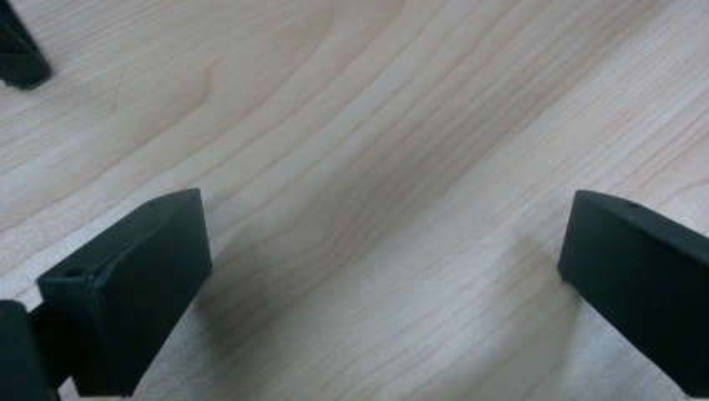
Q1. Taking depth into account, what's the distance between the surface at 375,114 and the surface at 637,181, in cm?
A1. Close to 10.9 centimeters.

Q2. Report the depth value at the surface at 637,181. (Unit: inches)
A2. 5.7 inches.

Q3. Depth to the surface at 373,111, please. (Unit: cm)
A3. That's 14.9 centimeters.

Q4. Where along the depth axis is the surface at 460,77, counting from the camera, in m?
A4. That's 0.158 meters.

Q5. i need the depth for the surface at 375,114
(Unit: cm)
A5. Roughly 14.9 centimeters.

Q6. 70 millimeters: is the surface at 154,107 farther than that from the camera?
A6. Yes.

